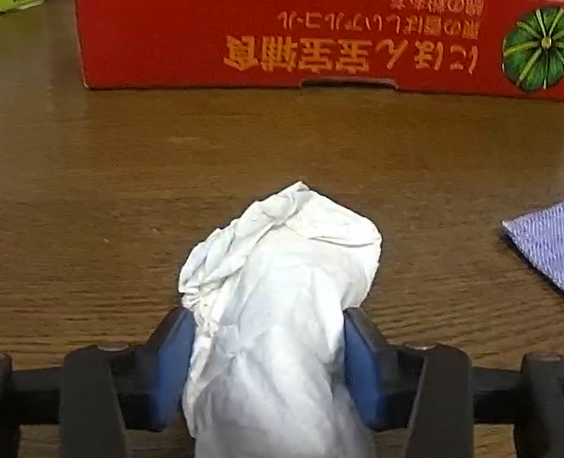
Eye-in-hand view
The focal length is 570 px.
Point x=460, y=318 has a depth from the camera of 7.7 inches.
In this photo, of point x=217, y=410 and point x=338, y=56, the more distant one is point x=338, y=56.
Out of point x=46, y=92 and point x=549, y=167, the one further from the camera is point x=46, y=92.
